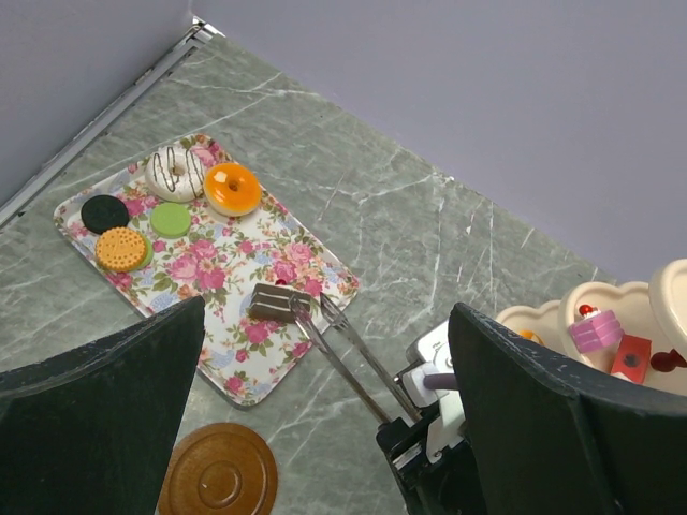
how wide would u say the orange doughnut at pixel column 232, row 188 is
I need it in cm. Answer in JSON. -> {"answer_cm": 6.8}
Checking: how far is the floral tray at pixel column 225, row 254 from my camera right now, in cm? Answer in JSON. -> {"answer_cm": 49.8}
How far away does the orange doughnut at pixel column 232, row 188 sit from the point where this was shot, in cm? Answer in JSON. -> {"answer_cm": 51.6}
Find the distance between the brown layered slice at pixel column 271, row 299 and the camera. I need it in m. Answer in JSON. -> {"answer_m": 0.472}
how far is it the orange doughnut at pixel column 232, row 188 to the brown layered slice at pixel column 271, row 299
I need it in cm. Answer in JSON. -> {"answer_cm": 15.1}
